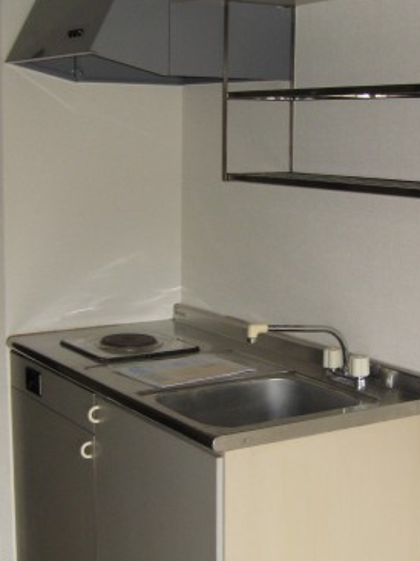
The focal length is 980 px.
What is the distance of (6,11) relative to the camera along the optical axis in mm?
3242

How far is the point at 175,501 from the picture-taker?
2.39 meters

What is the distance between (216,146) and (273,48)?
566mm

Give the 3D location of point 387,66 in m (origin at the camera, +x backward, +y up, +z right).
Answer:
(-2.55, 0.56, 0.46)

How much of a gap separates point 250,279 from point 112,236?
0.61 m

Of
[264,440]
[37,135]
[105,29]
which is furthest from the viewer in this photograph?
[37,135]

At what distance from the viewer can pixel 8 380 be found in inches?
133

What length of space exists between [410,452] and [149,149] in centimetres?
158

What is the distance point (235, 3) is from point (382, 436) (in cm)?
128

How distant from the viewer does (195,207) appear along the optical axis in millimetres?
3524

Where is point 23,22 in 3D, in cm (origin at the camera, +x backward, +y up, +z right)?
(-328, 86, -62)

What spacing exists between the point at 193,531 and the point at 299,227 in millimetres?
1015

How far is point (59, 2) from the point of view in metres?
3.06

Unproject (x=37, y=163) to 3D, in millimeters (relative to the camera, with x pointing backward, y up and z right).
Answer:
(-3348, 398, -584)

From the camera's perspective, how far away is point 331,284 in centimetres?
281

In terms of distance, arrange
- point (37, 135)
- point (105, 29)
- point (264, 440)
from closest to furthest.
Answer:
point (264, 440) < point (105, 29) < point (37, 135)

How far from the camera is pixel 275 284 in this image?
10.1 ft

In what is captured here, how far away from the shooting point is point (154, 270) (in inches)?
142

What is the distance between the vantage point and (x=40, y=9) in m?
3.17

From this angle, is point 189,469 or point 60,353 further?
point 60,353

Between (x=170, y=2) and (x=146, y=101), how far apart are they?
695 mm

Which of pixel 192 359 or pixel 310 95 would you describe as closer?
pixel 310 95
